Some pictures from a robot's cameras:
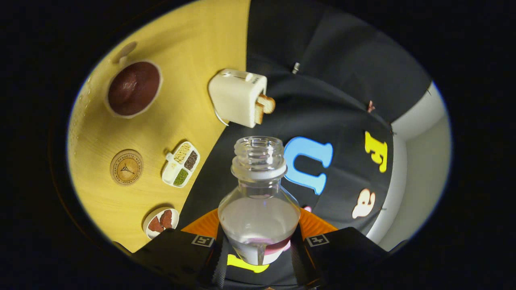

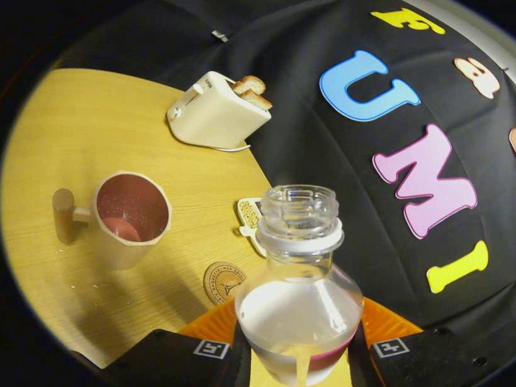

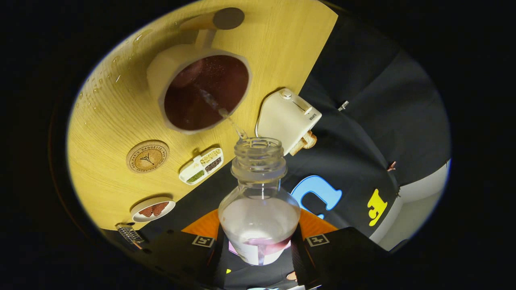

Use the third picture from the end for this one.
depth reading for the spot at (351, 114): 84cm
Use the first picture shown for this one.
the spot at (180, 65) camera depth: 20cm
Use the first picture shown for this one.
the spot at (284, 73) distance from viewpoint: 86cm
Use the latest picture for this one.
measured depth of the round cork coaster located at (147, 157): 18cm
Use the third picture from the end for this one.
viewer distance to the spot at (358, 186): 68cm
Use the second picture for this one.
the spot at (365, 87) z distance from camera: 56cm
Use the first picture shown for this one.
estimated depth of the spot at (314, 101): 84cm
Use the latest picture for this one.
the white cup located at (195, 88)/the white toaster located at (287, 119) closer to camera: the white cup
